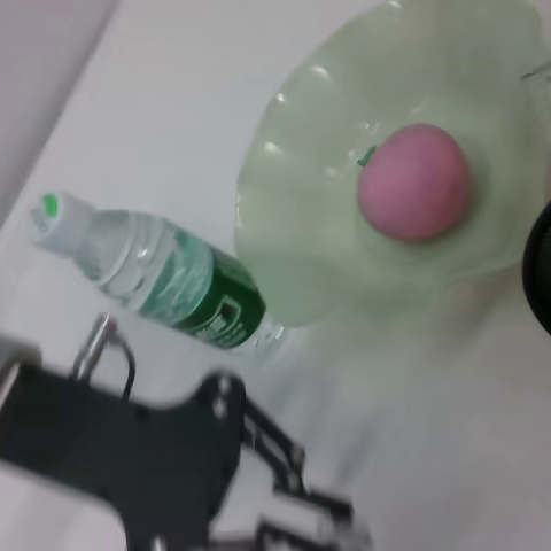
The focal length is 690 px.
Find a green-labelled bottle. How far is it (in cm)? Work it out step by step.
Position in the image: (173, 281)
Endpoints: (124, 307), (171, 222)
Size in pixels = sqrt((171 - 124)^2 + (307 - 222)^2) = 97 px
Real size ≈ 5.5 cm
Depth = focal length * real size / size in pixels = 690 * 5.5 / 97 = 39.1 cm
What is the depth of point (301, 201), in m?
0.47
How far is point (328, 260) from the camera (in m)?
0.45
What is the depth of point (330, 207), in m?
0.47
